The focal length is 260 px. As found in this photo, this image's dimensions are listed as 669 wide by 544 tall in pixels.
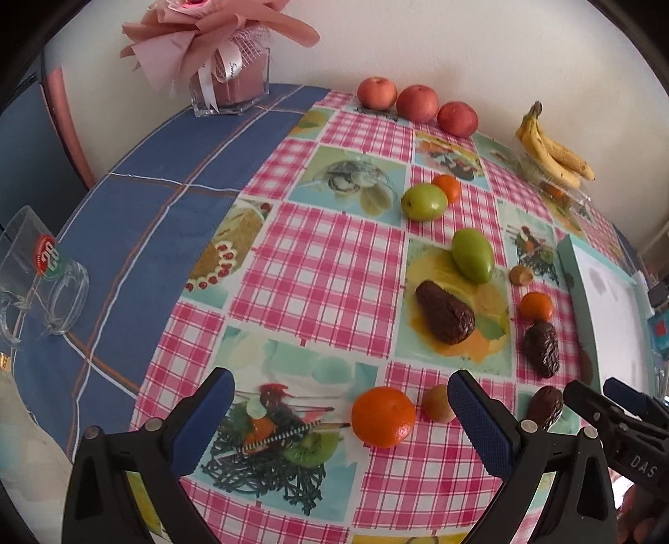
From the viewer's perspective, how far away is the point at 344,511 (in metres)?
0.12

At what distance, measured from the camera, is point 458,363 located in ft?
0.59

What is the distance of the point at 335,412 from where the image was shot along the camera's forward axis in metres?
0.15

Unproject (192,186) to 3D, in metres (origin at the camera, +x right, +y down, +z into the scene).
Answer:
(-0.165, -0.123, 0.238)

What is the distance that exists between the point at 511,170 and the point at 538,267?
0.761 feet

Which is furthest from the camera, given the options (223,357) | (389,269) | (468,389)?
(389,269)

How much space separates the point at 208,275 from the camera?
0.19 m

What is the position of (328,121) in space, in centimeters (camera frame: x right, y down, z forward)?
(-1.6, -25.6, 31.8)

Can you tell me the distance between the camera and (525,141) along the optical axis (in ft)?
0.95

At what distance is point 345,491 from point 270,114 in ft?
1.57

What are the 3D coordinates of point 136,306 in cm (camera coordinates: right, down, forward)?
(-17.2, 1.1, 16.9)

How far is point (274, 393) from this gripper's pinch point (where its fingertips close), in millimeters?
58

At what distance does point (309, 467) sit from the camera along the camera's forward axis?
5.30 inches

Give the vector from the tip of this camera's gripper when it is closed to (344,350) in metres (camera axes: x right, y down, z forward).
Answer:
(0.004, 0.004, 0.045)

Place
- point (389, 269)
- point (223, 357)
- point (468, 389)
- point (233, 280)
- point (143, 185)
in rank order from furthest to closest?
point (143, 185)
point (389, 269)
point (233, 280)
point (223, 357)
point (468, 389)

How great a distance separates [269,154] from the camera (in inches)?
10.70

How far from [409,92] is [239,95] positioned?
0.29 meters

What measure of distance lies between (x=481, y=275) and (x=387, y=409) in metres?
0.14

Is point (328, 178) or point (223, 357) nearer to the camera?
point (223, 357)

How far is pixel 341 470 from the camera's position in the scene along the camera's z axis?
13.5cm

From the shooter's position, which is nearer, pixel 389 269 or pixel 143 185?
pixel 389 269

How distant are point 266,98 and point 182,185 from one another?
0.28 m

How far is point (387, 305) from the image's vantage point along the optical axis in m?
0.20

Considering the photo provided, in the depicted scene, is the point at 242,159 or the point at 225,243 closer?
the point at 225,243

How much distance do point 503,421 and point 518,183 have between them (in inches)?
16.40

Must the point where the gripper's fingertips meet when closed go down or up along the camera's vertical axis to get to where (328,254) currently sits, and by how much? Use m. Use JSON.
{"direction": "up", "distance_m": 0.068}

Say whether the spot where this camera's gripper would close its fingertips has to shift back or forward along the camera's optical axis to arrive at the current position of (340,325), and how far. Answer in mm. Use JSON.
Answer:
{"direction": "forward", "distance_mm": 53}
